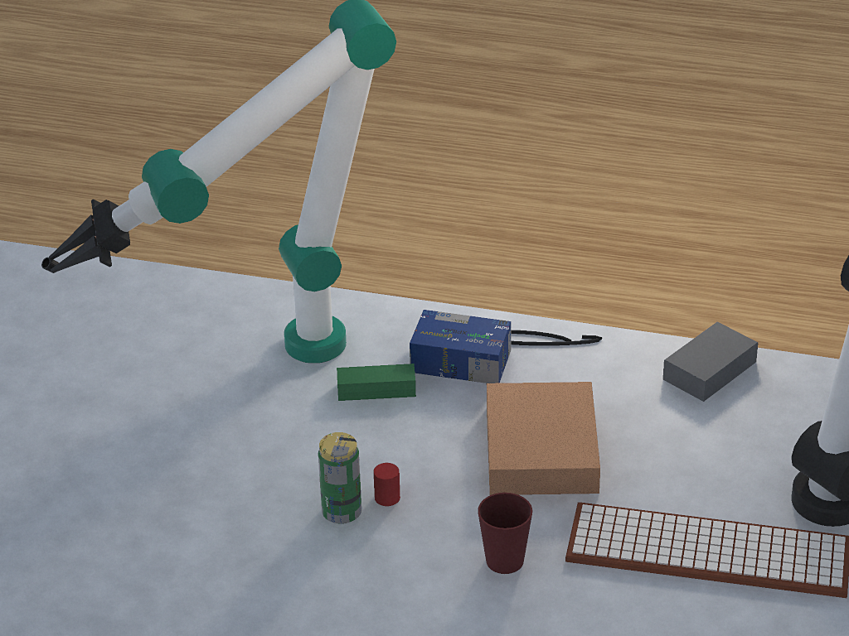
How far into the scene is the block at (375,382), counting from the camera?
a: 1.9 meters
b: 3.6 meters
b
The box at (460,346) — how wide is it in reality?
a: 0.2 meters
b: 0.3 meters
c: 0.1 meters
c
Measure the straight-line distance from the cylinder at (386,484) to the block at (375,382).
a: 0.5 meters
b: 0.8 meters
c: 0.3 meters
c
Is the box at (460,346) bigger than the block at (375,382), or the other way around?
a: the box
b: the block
a
